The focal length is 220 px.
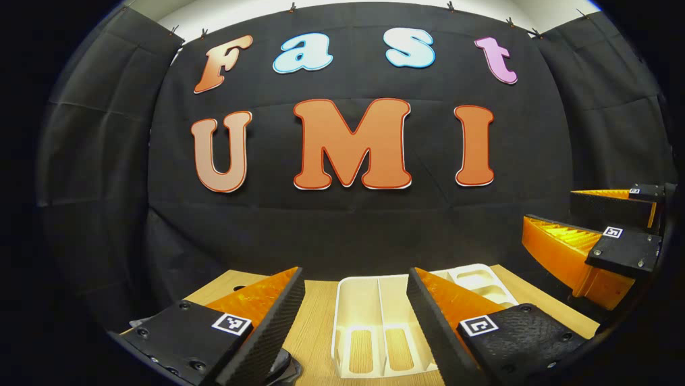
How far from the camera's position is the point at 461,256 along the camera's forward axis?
577 mm

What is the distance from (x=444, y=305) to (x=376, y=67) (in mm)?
590

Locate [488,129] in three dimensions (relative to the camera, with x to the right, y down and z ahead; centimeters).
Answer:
(40.6, -19.4, 47.4)

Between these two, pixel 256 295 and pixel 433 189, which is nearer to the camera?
pixel 256 295

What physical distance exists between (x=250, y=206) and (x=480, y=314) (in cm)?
64.5

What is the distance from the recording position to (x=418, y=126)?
50.4cm

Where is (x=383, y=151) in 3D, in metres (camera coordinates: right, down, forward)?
(0.102, -0.116, 0.521)

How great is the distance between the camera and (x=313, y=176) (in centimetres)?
55.2

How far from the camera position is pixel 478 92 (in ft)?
1.499

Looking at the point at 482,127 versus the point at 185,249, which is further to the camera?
the point at 185,249

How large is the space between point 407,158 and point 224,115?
56.2 centimetres

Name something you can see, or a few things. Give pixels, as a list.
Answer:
- white bookshelf (383, 330)
- grey schoolbag (282, 372)
- table (318, 330)

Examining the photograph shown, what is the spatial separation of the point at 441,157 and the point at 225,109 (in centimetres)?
65.8

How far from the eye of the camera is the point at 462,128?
1.606 feet

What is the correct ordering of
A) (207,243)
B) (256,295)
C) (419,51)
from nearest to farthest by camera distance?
(256,295) < (419,51) < (207,243)

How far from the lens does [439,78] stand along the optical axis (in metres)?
0.468

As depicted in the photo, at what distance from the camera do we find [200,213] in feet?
2.175

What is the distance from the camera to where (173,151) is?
62.4cm
